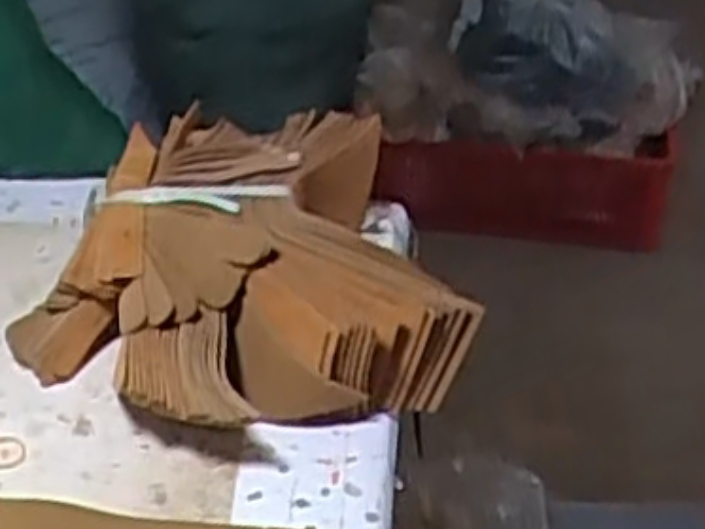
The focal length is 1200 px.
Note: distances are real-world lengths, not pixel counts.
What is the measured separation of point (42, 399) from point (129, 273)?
0.073m

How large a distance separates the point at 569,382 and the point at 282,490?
4.862 feet

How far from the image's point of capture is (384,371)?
1.787ft

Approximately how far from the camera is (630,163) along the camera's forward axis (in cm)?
209.1

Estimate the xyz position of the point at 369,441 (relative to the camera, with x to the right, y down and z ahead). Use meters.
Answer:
(0.008, 0.080, 0.545)

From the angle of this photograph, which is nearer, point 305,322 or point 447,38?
point 305,322

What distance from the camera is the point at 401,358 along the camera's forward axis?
546mm

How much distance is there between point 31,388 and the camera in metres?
0.564

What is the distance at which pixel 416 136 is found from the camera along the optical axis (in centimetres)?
206.4

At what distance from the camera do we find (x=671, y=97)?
2221mm

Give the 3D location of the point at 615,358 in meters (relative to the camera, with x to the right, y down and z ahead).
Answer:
(0.431, 0.155, 2.018)

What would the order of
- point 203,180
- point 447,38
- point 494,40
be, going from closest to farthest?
1. point 203,180
2. point 494,40
3. point 447,38

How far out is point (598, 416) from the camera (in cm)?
196.4

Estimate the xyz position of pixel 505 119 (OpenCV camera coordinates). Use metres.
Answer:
(0.246, -0.233, 1.967)

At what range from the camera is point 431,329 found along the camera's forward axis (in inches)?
21.54

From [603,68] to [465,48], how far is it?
0.892ft

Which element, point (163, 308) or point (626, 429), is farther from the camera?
point (626, 429)

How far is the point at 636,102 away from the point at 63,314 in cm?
170.9

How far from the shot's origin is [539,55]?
199.6cm

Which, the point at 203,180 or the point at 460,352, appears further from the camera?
the point at 203,180

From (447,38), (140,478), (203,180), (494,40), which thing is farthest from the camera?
(447,38)

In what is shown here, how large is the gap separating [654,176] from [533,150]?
23.3 cm

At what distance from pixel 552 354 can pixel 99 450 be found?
58.05 inches
